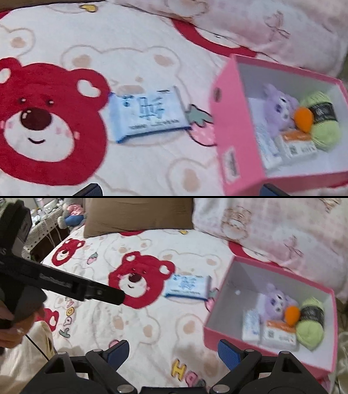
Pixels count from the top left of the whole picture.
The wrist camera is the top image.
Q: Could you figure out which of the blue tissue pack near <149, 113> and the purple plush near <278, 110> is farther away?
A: The purple plush.
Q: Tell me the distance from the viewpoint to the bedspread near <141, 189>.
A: 349 mm.
